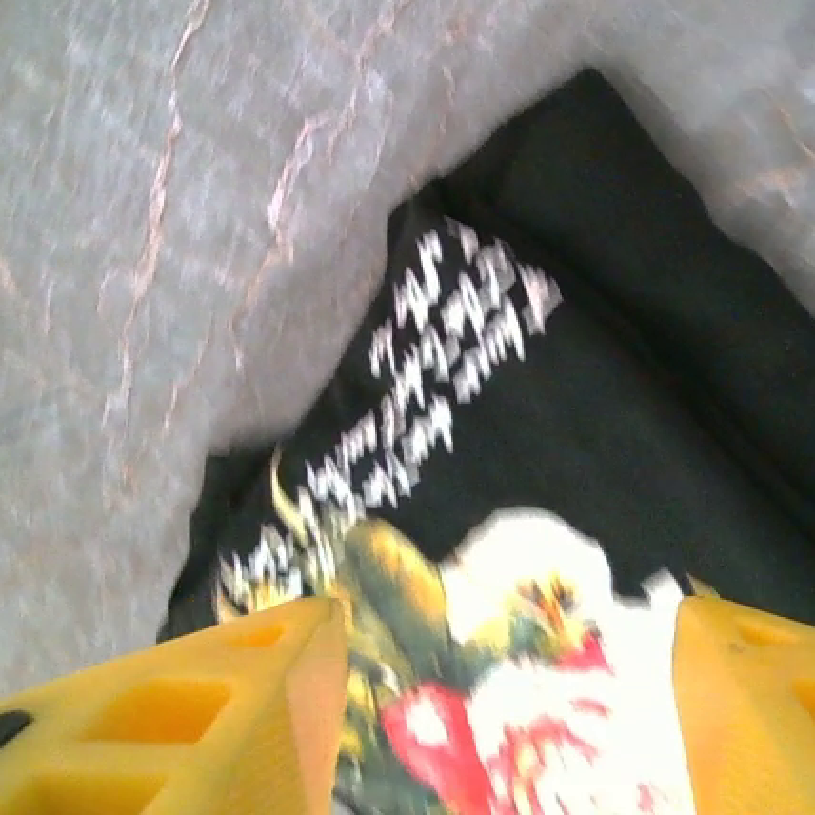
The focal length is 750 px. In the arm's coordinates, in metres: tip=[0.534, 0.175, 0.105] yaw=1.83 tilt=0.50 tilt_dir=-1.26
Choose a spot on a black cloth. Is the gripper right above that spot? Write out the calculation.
Black cloth: at (682, 416)
Going straight down, the gripper lands at: (653, 423)
Error right in the image ≈ 0.004 m
Error up in the image ≈ 0.001 m
Image right, in the arm's axes = (cos(yaw), sin(yaw)) = (cos(1.83), sin(1.83)) = (-0.256, 0.967)
Image up, in the arm's axes = (-sin(yaw), cos(yaw)) = (-0.967, -0.256)
Move = error right · image right + error up · image up = 0.004 · (-0.256, 0.967) + 0.001 · (-0.967, -0.256) = (-0.002, 0.004) m
New position = tip + move = (0.534, 0.175) + (-0.002, 0.004) = (0.532, 0.179) m
Distance to move = √((-0.002)² + 0.004²) = 0.004 m
Lined up (within 0.02 m)? 0.004 < 0.02, so yes
